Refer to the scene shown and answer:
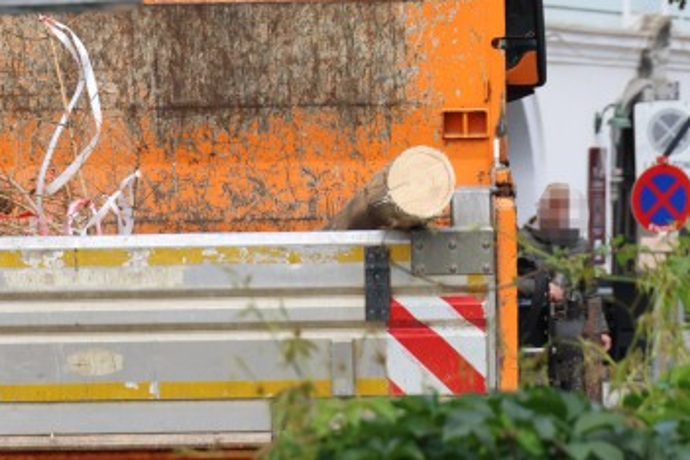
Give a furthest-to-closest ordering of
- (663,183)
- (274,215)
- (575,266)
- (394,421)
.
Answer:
(663,183) → (274,215) → (575,266) → (394,421)

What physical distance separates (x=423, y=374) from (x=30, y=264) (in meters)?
1.05

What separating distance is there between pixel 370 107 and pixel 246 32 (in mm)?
474

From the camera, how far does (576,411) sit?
28.7 ft

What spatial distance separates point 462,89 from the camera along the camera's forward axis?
621 inches

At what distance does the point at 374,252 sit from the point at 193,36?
276 cm

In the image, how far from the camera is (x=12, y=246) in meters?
13.5

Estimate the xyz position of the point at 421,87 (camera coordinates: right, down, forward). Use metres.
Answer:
(0.23, -0.43, 15.83)

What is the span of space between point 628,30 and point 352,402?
184 feet

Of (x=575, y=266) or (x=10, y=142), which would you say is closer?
(x=575, y=266)

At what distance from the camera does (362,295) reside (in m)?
13.4

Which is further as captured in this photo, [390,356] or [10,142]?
[10,142]

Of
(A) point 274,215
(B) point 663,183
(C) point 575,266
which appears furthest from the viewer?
(B) point 663,183

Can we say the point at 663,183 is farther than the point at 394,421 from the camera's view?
Yes

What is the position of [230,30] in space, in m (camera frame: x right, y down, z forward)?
(-0.35, -0.61, 16.04)

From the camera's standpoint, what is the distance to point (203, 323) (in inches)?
528

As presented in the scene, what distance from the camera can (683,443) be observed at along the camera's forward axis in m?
8.90

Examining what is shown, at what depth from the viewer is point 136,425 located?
13.5 metres

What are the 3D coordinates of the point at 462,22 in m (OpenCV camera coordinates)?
(0.36, -0.63, 15.83)

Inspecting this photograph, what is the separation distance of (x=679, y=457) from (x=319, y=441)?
630mm

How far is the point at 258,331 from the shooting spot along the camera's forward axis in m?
13.4

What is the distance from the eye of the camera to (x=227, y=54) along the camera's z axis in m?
16.0

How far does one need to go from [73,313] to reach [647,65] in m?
49.8
